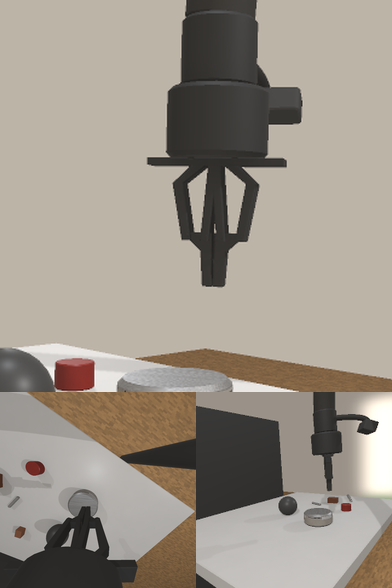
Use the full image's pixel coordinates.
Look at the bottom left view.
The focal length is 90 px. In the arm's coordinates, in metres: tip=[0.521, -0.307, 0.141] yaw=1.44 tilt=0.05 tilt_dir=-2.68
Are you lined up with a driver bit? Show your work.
Driver bit: pixel (13, 501)
Where the gripper would land: (90, 495)
Gap right in the picture ≈ -0.241 m
Gap up in the picture ≈ -0.033 m
Picture right, in the arm's axes = (cos(yaw), sin(yaw)) = (cos(1.44), sin(1.44)) = (0.130, 0.991)
Picture up, in the arm's axes = (-sin(yaw), cos(yaw)) = (-0.991, 0.130)
Move = gap right × picture right + gap up × picture up = -0.241 × (0.130, 0.991) + (-0.033) × (-0.991, 0.130) = (0.001, -0.243) m
New position = tip + move = (0.521, -0.307) + (0.001, -0.243) = (0.522, -0.550) m
Distance to move = √(0.001² + (-0.243)²) = 0.243 m
Lined up (within 0.02 m)? 0.243 ≥ 0.02, so no
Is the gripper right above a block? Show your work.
Block: pixel (20, 532)
Where the gripper would land: (90, 495)
Gap right in the picture ≈ -0.245 m
Gap up in the picture ≈ -0.141 m
Picture right, in the arm's axes = (cos(yaw), sin(yaw)) = (cos(1.44), sin(1.44)) = (0.130, 0.991)
Picture up, in the arm's axes = (-sin(yaw), cos(yaw)) = (-0.991, 0.130)
Move = gap right × picture right + gap up × picture up = -0.245 × (0.130, 0.991) + (-0.141) × (-0.991, 0.130) = (0.108, -0.261) m
New position = tip + move = (0.521, -0.307) + (0.108, -0.261) = (0.629, -0.568) m
Distance to move = √(0.108² + (-0.261)²) = 0.282 m
Lined up (within 0.02 m)? 0.282 ≥ 0.02, so no
